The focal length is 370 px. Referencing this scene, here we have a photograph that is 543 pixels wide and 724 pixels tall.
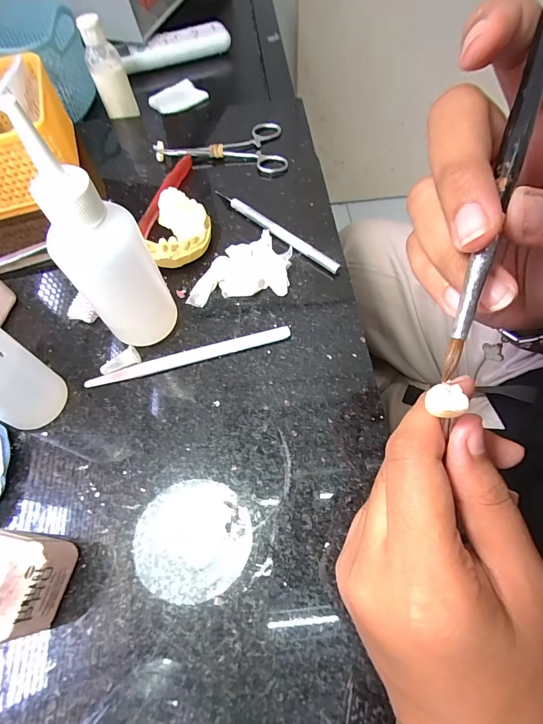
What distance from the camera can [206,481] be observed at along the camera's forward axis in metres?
0.213

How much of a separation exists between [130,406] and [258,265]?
0.446ft

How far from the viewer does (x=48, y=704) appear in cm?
16.9

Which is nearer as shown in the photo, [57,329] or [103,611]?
[103,611]

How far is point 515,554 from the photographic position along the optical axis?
0.113m

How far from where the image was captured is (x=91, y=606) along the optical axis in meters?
0.186

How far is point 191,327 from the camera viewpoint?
26.3cm

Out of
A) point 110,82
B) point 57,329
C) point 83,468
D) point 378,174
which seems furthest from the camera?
point 378,174

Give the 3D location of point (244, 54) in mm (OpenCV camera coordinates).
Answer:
(-37, -420, 504)

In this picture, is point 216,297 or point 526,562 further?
point 216,297

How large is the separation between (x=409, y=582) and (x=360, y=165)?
1.405m

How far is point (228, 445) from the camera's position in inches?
8.75

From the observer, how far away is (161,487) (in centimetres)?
21.2

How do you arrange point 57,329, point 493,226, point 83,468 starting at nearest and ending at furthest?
point 493,226 → point 83,468 → point 57,329

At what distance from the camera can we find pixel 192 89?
1.446 feet

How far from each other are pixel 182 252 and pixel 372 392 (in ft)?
0.560

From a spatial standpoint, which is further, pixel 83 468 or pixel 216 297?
pixel 216 297

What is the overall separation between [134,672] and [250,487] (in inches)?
3.85

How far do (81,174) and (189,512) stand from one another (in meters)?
0.179

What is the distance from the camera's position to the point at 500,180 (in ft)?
0.347

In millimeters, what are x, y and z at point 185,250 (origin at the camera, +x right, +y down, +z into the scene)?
(-64, -83, 276)

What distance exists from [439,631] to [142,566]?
0.497 ft

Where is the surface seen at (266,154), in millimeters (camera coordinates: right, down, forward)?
(-4, -194, 344)
